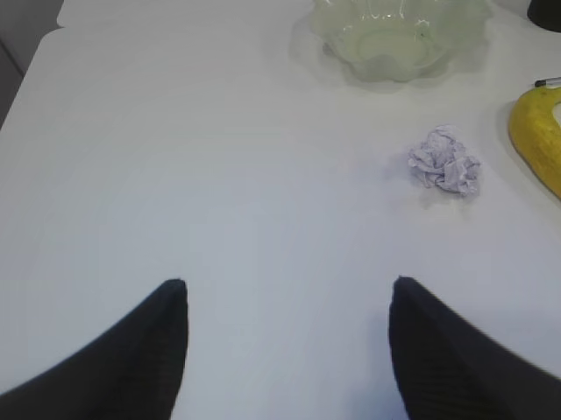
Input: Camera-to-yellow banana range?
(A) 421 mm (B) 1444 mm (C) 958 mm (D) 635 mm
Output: A
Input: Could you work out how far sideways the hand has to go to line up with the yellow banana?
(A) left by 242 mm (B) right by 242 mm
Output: B
